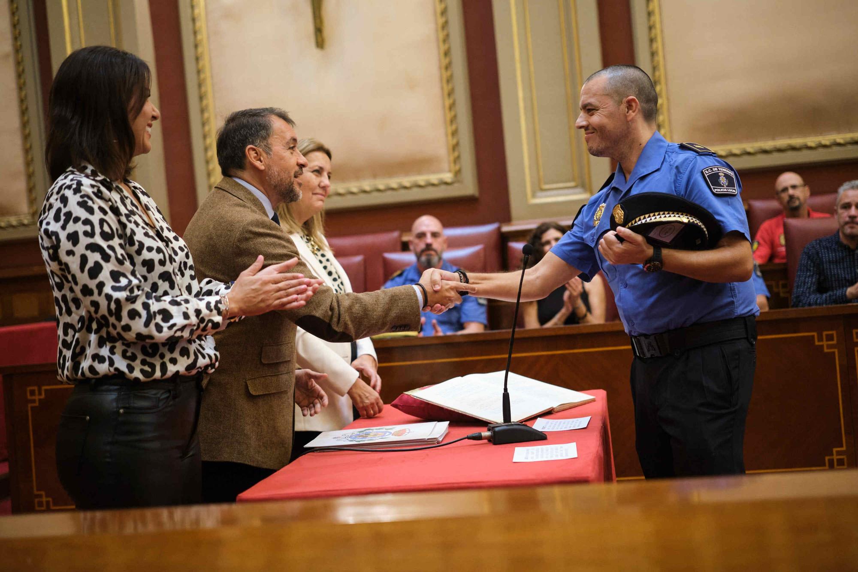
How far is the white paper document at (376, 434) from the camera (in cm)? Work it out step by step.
Endpoints: (308, 443), (447, 431)
Physical size ≈ 31.3 cm
Size in pixels = √((447 - 308)² + (443 - 431)²) = 140 px
Focal length ≈ 750 px
Distance from the camera = focal length × physical size / size in pixels = 750 × 31.3 / 140 = 167.7 cm
